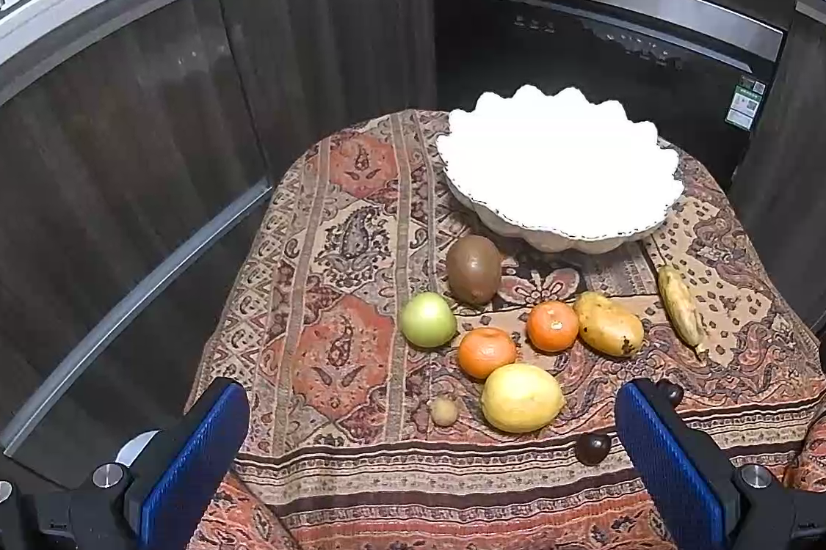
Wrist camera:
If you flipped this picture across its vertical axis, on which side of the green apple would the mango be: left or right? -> left
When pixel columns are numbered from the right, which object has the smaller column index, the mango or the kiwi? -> the mango
